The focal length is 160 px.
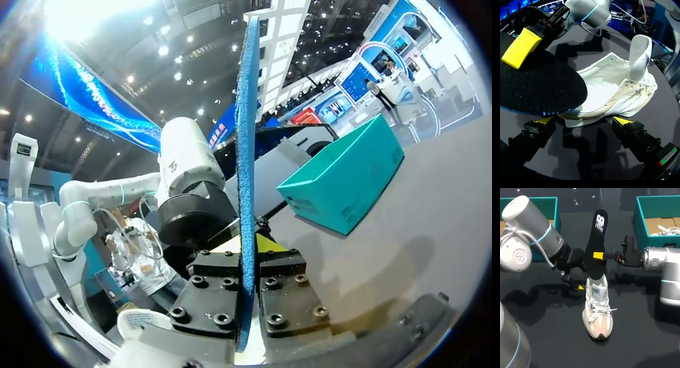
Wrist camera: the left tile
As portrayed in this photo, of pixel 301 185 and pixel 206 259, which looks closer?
pixel 206 259

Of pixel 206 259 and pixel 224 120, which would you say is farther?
pixel 224 120

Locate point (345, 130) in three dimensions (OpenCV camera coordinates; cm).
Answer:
(377.1, -180.4, 536.5)

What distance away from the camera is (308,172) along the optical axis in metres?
0.649

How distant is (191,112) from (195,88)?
1.106 metres

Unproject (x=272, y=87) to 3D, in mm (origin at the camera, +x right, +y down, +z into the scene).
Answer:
(1087, -4205, 6810)

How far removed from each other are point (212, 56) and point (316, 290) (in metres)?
6.375

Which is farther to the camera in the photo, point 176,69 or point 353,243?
point 176,69

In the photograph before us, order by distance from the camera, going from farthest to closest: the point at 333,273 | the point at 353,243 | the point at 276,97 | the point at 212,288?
the point at 276,97
the point at 353,243
the point at 333,273
the point at 212,288

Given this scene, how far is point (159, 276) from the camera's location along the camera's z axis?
105.6 centimetres

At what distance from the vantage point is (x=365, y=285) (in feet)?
0.451

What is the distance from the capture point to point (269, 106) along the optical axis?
7.073 m

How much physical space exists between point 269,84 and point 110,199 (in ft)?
25.456

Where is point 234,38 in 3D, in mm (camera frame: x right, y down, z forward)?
(-521, -5000, 4249)

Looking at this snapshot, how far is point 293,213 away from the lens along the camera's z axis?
0.681 metres

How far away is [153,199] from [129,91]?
18.753ft

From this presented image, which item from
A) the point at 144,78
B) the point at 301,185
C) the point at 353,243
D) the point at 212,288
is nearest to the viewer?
the point at 212,288

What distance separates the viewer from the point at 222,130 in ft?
21.826

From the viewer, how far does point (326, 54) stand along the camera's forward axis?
5818 millimetres

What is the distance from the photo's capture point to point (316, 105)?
6415 millimetres

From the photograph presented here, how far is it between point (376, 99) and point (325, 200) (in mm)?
6470

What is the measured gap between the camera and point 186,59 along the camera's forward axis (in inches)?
163.48

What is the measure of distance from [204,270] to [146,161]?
6996mm
